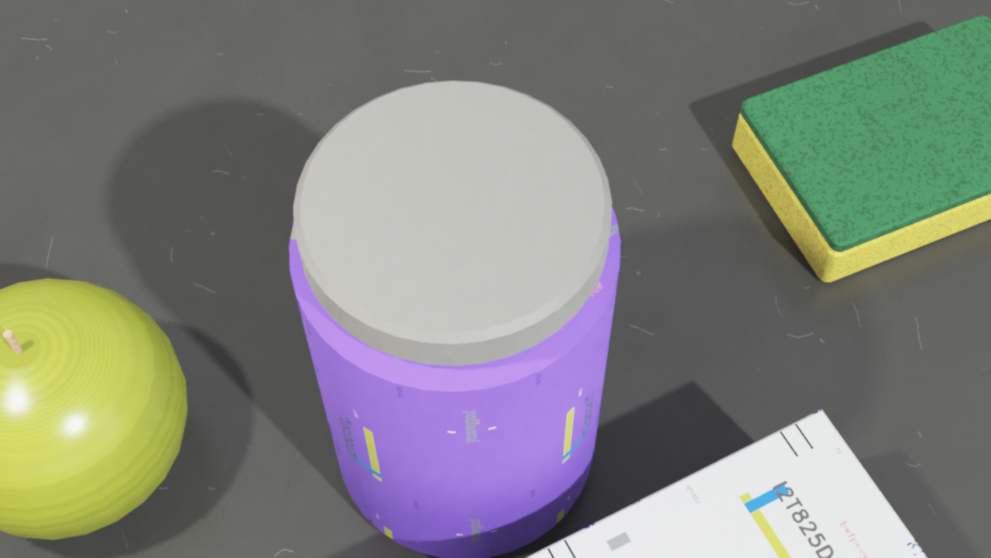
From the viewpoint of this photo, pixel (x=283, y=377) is 18.6 inches away.
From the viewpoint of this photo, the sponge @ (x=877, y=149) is 19.3 inches away.
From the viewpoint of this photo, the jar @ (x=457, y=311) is 12.6 inches away.
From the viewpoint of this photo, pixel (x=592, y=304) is 13.4 inches away.
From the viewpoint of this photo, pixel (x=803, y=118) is 19.6 inches away.
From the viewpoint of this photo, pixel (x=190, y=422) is 18.3 inches away.
